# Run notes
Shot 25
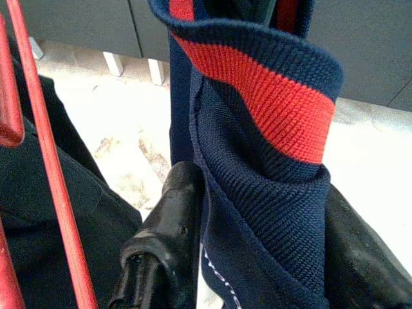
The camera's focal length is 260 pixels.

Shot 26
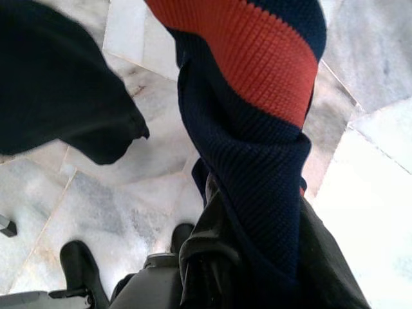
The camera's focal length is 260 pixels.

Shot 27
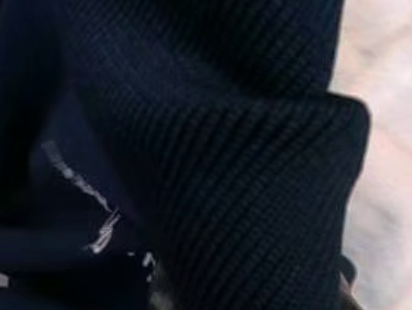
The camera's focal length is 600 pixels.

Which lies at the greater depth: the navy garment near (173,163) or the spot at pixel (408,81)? the spot at pixel (408,81)
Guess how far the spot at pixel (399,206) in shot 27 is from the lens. 828 mm
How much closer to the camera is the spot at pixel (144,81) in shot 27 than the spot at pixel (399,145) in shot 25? 839 mm
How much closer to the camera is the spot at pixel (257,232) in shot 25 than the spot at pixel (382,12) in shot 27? 829 mm
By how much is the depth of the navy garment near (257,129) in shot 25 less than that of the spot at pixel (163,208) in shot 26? 561 mm
